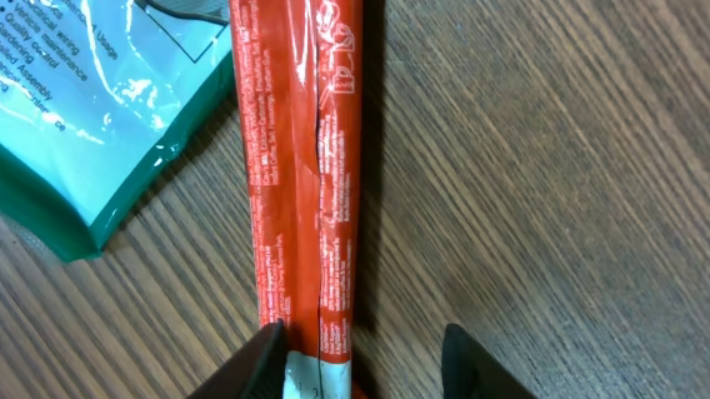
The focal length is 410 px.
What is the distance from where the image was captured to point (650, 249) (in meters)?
0.091

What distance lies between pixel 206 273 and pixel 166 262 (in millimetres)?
13

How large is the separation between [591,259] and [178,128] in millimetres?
108

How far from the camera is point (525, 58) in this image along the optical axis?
0.297 feet

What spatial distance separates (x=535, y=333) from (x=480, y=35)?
0.073 metres

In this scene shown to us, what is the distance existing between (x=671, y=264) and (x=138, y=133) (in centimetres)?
13.5

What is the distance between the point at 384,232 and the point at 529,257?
0.036 metres

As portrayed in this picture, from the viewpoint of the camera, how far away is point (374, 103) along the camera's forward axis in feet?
0.327

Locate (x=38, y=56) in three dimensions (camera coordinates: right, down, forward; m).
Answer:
(-0.084, -0.038, 0.107)

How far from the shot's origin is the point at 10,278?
136 millimetres

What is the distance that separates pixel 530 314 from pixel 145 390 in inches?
4.71

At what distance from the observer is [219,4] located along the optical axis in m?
0.096

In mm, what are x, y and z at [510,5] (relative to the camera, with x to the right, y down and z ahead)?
(35, -44, 89)

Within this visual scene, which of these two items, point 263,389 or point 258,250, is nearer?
point 263,389

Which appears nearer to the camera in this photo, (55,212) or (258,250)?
(258,250)

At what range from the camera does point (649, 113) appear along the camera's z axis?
0.087 metres

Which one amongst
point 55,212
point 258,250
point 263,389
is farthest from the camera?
point 55,212

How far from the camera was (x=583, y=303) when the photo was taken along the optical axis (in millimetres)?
97

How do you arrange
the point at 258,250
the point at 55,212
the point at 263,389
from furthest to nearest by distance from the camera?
the point at 55,212 > the point at 258,250 > the point at 263,389

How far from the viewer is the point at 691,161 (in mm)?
86

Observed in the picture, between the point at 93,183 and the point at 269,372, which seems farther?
the point at 93,183

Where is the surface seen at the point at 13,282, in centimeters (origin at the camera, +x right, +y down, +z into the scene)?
(-11.3, 2.7, 13.6)

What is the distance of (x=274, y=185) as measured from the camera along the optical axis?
0.092 m
